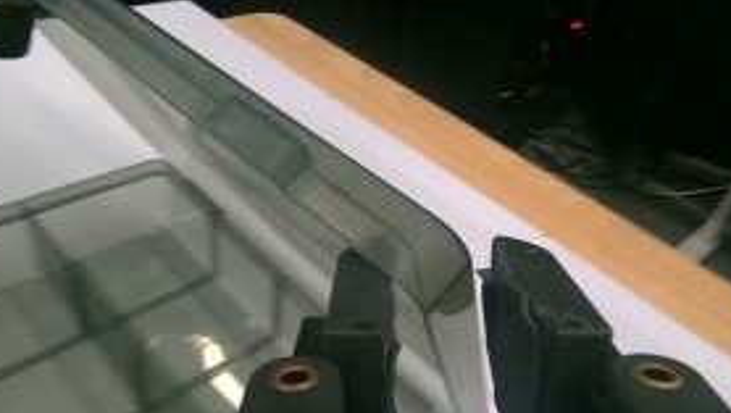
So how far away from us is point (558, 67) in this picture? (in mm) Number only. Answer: 1813
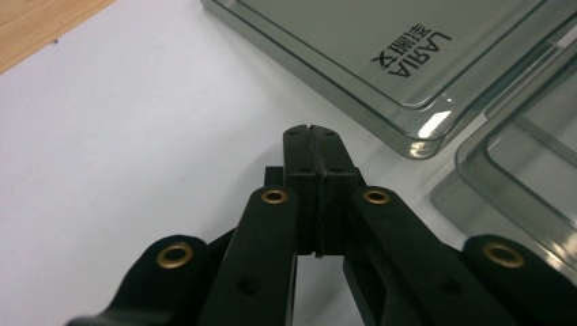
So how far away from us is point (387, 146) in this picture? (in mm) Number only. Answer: 113
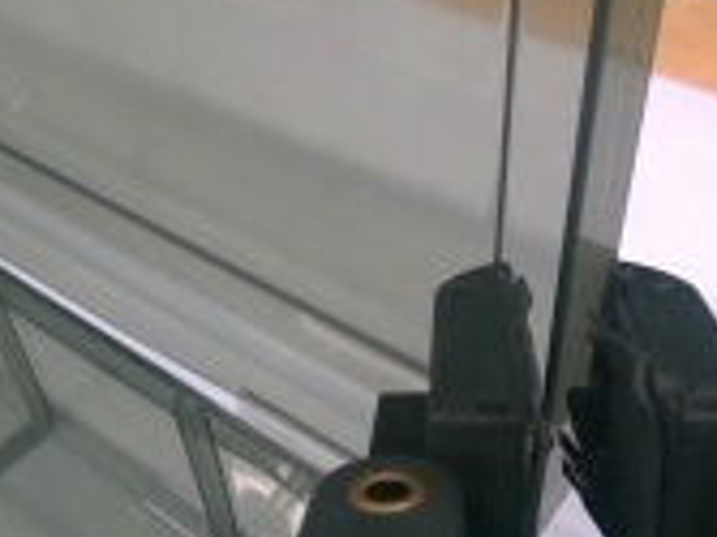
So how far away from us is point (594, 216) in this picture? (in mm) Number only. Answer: 91
